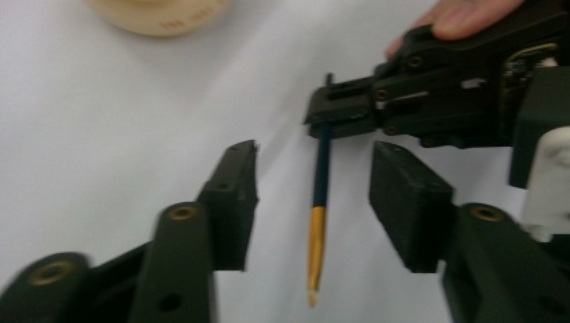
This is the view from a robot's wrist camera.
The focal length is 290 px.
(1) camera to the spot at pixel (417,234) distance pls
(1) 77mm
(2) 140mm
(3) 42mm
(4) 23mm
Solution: 1
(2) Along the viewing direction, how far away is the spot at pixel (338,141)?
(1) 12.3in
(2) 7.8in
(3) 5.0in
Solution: 2
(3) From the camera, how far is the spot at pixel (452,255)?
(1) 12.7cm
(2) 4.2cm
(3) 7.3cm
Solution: 3
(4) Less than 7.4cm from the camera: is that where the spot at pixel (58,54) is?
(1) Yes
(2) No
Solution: 2
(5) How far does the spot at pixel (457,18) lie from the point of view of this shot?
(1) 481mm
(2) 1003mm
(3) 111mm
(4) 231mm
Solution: 3
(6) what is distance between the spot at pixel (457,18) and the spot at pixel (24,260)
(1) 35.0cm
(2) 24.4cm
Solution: 2
